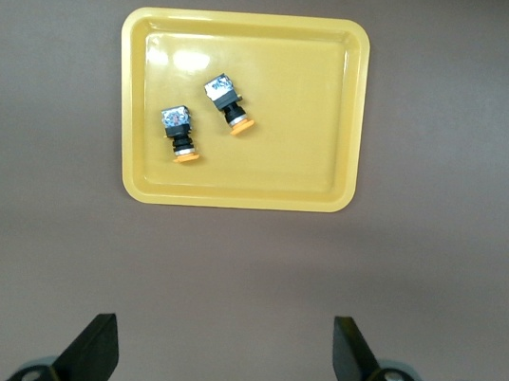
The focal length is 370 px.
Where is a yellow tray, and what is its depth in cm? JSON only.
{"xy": [295, 68], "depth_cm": 52.4}
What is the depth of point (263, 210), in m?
0.56
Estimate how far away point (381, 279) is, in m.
0.58
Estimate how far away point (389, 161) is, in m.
0.55
